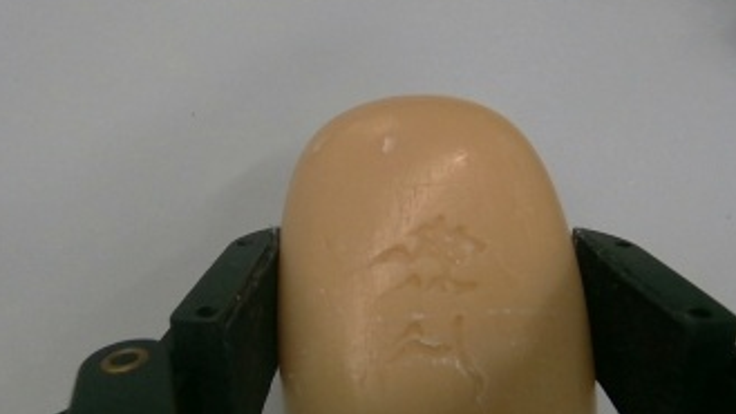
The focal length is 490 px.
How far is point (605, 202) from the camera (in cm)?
14.8
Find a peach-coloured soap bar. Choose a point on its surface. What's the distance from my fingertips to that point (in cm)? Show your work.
Where the fingertips would meet: pixel (420, 262), depth ≈ 11.2 cm
Peach-coloured soap bar: pixel (437, 361), depth ≈ 7.3 cm
Forward = object depth − fingertip depth = 7.3 − 11.2 = -3.9 cm
Right of the fingertips ≈ -0.1 cm
Down from the fingertips ≈ 1.2 cm
Total distance = √(forward² + right² + down²) = √((-3.9)² + (-0.1)² + 1.2²) = 4.1 cm
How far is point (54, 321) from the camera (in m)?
0.128
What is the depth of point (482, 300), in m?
0.076
